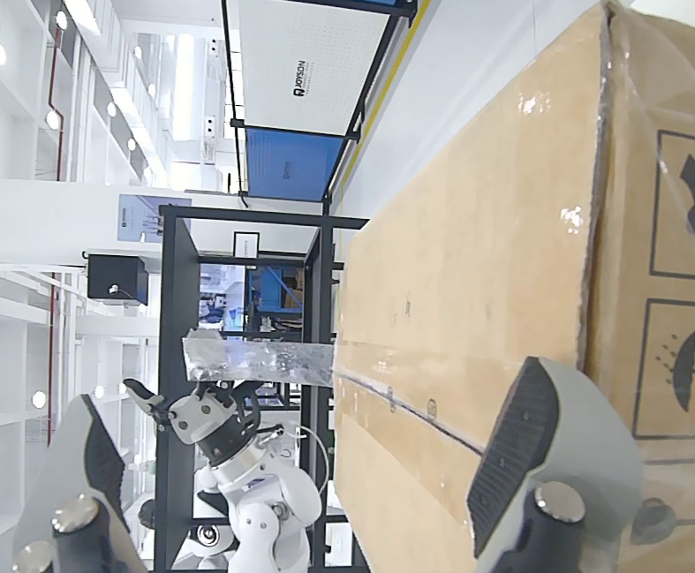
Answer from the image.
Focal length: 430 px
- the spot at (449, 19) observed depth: 7.2 feet
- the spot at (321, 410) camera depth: 3.0 feet
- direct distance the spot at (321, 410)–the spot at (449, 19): 6.8 feet
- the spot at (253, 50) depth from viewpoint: 9.2 feet
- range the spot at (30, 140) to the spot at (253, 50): 9.4 feet
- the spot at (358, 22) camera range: 8.5 feet
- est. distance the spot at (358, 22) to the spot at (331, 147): 4.0 feet
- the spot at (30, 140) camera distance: 13.6 feet
